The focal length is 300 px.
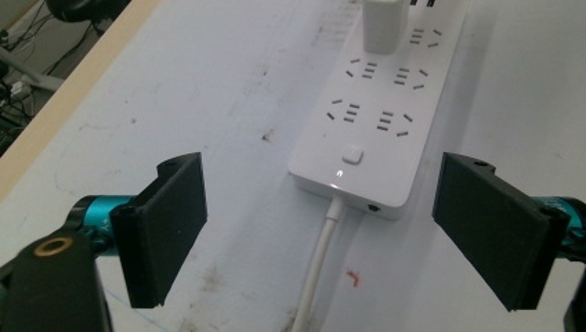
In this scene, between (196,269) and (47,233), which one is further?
(47,233)

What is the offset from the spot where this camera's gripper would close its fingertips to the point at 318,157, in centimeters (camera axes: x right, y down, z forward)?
(0.8, -1.4, 10.1)

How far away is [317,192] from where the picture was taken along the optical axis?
8.99 inches

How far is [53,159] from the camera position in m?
0.320

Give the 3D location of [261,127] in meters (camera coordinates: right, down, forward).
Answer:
(-0.029, -0.035, 0.274)

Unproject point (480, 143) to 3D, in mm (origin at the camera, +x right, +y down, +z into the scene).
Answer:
(140, -17, 223)

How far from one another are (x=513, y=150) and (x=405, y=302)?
0.134 m

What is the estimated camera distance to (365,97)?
0.227m

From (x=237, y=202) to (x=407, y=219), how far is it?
0.132m

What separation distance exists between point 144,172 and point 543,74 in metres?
0.351

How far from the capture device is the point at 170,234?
8.1cm

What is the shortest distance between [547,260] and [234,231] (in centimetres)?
20.1

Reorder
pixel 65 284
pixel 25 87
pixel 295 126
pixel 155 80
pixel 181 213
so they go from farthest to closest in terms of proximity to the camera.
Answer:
pixel 25 87, pixel 155 80, pixel 295 126, pixel 181 213, pixel 65 284

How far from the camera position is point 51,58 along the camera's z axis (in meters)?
1.618

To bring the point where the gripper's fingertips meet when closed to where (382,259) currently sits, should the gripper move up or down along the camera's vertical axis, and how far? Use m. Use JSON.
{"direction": "down", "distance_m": 0.056}

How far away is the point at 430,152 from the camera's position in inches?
8.97

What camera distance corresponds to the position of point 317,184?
0.211m

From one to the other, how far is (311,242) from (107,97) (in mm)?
291

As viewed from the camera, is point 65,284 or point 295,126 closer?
point 65,284

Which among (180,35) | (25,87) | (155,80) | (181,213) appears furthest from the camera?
(25,87)

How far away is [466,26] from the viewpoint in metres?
0.269

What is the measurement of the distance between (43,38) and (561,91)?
7.641ft

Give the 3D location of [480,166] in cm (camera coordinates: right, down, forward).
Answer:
(5.7, 0.0, 9.0)

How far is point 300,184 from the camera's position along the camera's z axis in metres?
0.228

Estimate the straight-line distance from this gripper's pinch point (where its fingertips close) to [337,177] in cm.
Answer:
9.3

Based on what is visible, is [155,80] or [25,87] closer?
[155,80]

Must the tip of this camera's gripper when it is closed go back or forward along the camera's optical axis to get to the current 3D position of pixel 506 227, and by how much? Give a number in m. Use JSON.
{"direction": "back", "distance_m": 0.039}
